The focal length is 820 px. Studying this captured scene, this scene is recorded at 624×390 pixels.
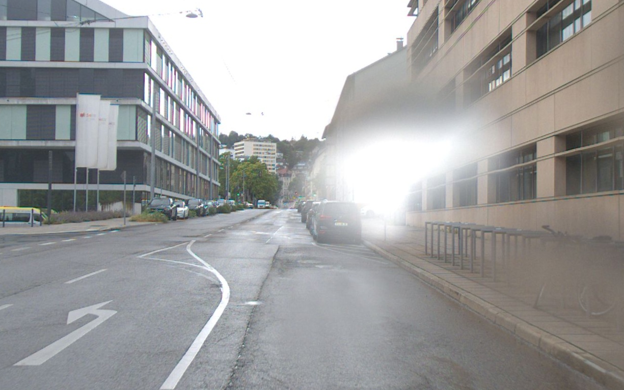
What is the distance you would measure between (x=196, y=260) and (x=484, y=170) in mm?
16141

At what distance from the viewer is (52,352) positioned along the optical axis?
8.54 meters

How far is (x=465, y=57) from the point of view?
36.8 meters

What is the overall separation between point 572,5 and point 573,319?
16.4 metres

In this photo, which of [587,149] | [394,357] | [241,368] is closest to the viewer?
[241,368]

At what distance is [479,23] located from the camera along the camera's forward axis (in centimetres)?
3434

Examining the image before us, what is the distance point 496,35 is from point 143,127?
5031cm

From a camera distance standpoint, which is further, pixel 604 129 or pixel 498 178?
pixel 498 178

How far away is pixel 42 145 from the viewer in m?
74.0

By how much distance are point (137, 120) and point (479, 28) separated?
45482mm

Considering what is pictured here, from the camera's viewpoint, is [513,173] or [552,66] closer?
[552,66]

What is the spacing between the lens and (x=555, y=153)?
2412 cm

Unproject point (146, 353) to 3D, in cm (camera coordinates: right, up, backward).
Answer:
(-168, -154, -838)

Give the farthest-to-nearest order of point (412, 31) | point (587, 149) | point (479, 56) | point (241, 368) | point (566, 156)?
point (412, 31), point (479, 56), point (566, 156), point (587, 149), point (241, 368)

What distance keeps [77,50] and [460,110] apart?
4918cm

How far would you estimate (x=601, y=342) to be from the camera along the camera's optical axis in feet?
27.7

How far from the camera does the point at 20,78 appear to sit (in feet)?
252

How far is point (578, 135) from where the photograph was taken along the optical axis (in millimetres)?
23985

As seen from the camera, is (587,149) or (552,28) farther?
(552,28)

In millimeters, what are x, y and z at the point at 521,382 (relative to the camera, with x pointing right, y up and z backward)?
(1838, -1568, -7198)

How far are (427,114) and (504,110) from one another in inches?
717

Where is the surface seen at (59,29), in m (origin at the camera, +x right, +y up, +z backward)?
(-23.48, 14.70, -76.62)

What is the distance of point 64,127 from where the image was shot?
244 ft
